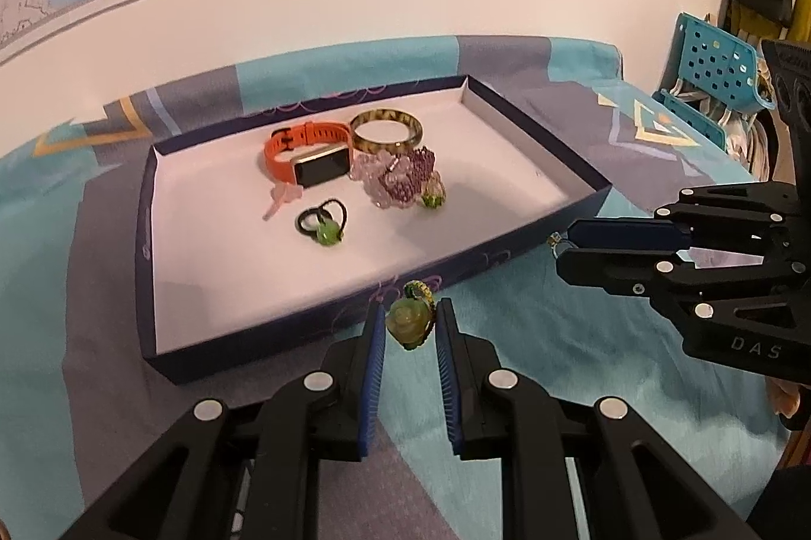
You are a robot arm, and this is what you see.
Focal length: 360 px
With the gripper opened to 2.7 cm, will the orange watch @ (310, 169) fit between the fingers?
no
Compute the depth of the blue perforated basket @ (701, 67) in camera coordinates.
~60.1 cm
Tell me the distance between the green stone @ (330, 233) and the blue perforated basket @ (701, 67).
~92.2 cm
